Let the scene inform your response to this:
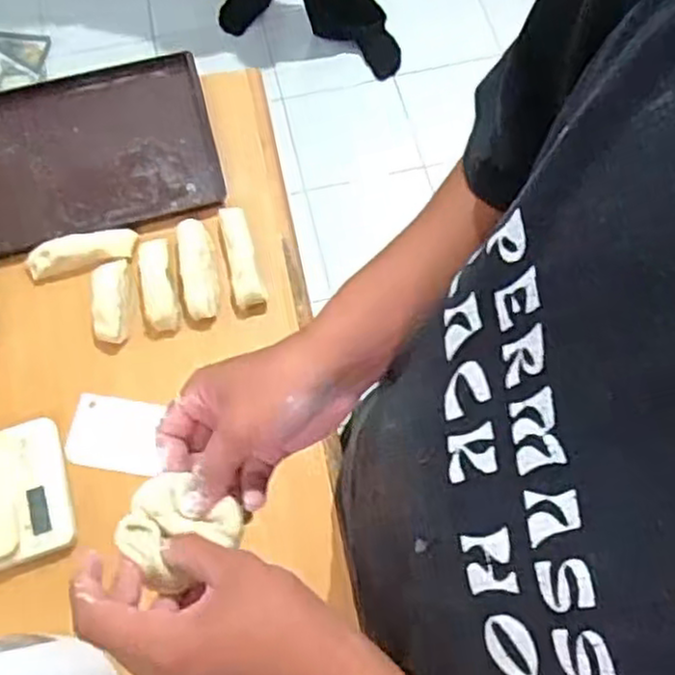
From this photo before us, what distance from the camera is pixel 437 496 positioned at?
1.084ft

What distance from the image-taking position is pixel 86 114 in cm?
90.5

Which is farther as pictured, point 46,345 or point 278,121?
point 278,121

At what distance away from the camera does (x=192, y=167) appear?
894 millimetres

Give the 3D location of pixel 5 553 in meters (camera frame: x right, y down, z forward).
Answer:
(-0.319, 0.208, 0.691)

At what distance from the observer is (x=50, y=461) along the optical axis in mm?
734

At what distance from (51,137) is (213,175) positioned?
0.215m

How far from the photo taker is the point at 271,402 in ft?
1.383

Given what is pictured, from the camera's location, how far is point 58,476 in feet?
2.398

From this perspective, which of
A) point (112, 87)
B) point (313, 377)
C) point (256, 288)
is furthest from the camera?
point (112, 87)

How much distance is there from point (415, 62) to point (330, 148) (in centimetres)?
36.4

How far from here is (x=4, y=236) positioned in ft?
2.779

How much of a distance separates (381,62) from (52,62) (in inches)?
35.01

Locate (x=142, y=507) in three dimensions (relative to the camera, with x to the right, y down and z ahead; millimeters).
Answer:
(-116, 101, 427)

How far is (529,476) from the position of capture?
0.877 ft

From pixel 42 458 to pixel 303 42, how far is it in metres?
1.547

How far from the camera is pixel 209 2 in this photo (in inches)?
74.56

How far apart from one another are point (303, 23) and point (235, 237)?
136.9 centimetres

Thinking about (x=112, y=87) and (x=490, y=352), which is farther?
(x=112, y=87)

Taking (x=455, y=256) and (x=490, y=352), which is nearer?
(x=490, y=352)

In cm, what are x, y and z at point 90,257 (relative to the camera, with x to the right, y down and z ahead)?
(-28.7, -9.2, 83.5)

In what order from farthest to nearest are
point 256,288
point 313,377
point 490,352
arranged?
point 256,288, point 313,377, point 490,352

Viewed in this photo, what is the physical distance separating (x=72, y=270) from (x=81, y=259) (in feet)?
0.060
